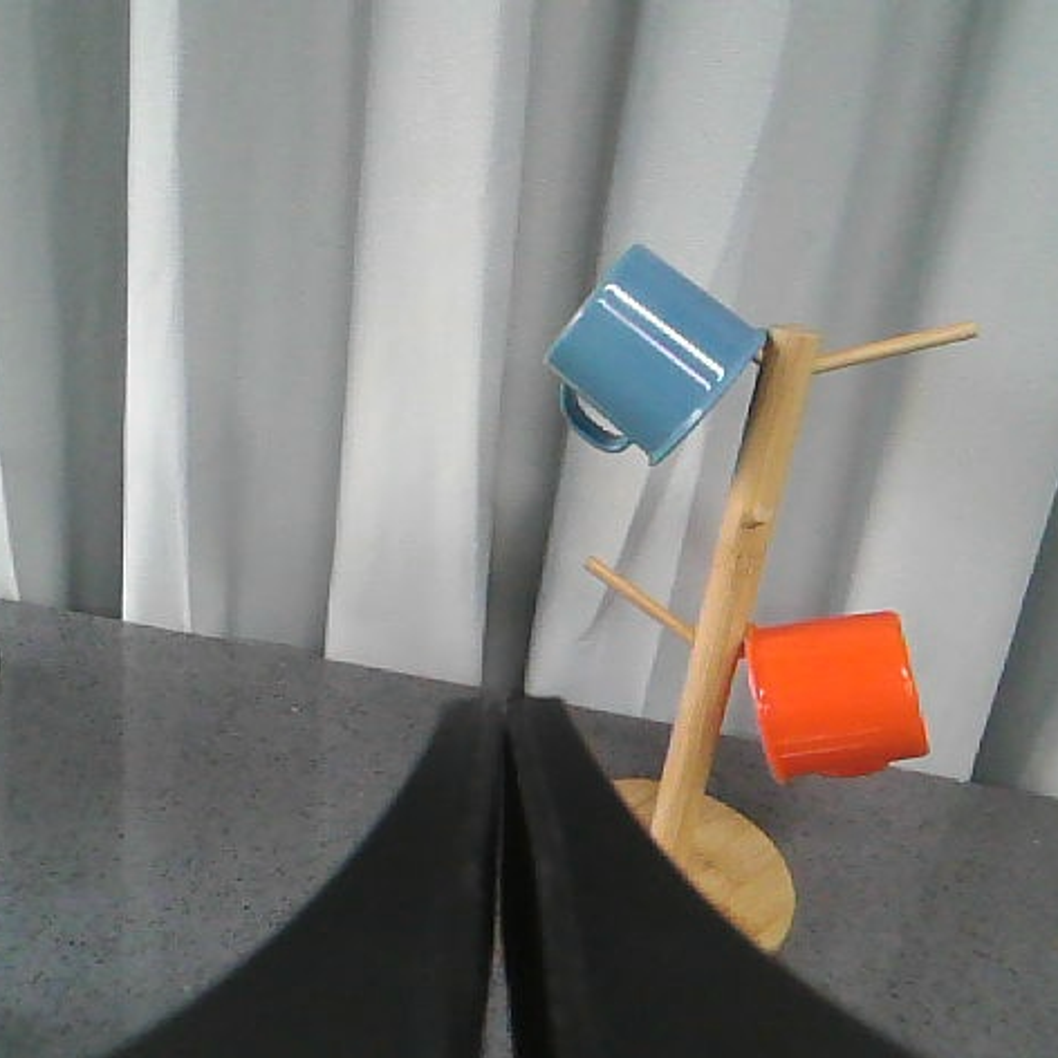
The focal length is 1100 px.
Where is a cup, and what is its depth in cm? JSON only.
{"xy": [648, 353], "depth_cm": 44.3}
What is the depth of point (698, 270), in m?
0.574
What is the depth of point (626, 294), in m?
0.446
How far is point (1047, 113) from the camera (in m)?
0.525
